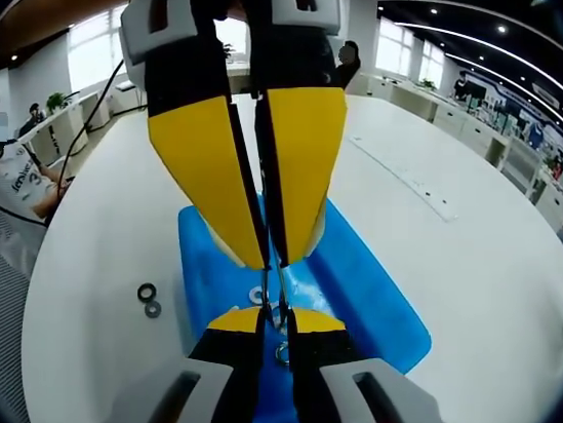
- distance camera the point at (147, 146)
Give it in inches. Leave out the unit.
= 14.5
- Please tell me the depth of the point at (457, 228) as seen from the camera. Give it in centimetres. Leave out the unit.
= 23.8
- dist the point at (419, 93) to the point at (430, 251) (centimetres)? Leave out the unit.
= 299.8
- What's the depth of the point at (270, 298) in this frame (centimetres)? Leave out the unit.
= 16.2
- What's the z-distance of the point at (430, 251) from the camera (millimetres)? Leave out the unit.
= 208
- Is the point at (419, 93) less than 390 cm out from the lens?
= Yes.
